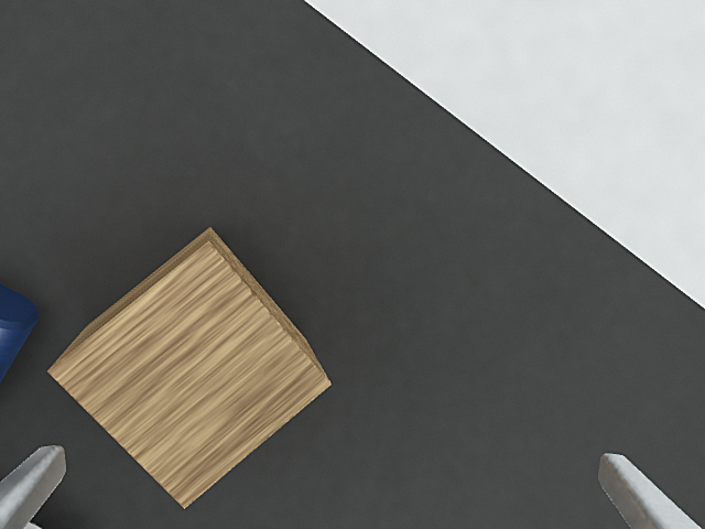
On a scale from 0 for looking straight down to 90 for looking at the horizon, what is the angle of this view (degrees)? 15
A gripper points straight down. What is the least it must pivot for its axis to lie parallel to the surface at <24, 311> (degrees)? 0
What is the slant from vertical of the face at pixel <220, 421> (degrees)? 90
